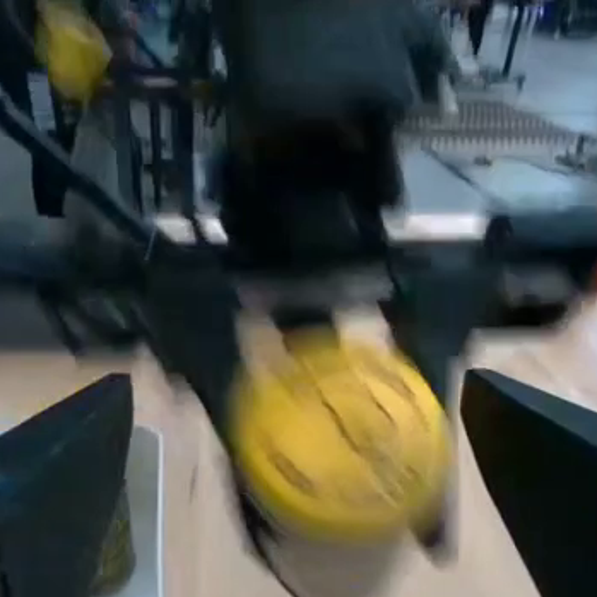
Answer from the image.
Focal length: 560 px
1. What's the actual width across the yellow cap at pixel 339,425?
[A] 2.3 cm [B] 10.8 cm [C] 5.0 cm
[C]
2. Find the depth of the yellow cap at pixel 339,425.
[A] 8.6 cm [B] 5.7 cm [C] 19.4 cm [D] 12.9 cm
[D]
